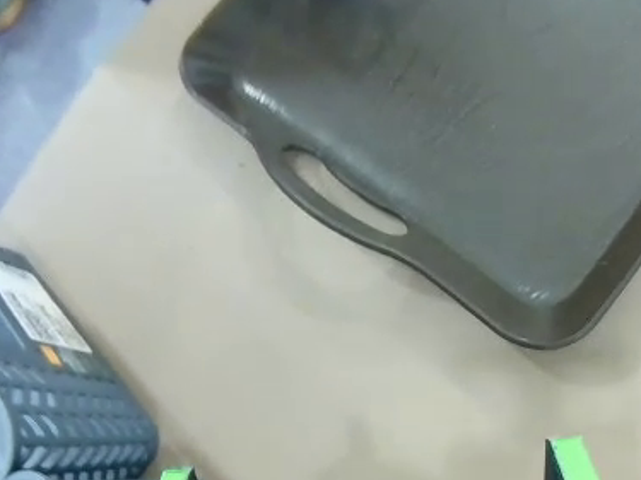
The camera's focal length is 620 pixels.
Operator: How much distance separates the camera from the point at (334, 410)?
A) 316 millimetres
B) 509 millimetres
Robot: A
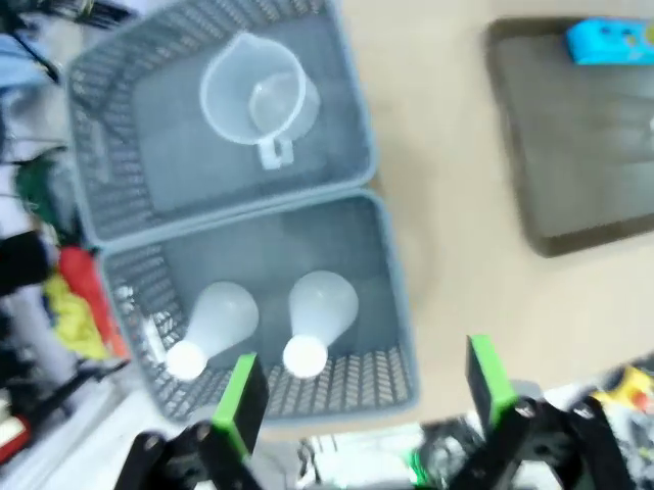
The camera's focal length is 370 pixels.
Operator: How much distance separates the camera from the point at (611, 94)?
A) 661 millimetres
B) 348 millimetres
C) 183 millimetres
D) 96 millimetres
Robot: B
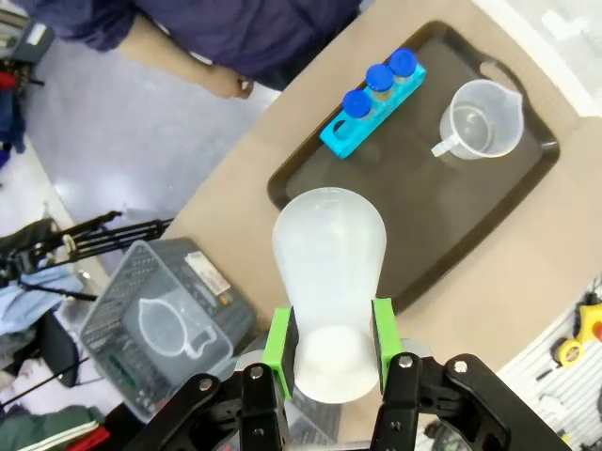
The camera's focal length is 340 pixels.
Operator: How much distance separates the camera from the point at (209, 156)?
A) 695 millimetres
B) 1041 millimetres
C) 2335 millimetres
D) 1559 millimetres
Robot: D
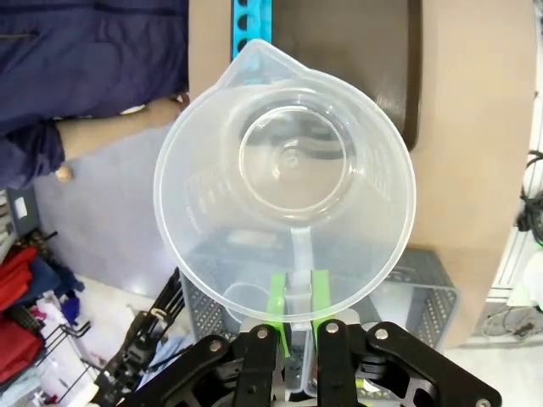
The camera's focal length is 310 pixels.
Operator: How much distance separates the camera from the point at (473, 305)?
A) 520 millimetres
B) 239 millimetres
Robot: A
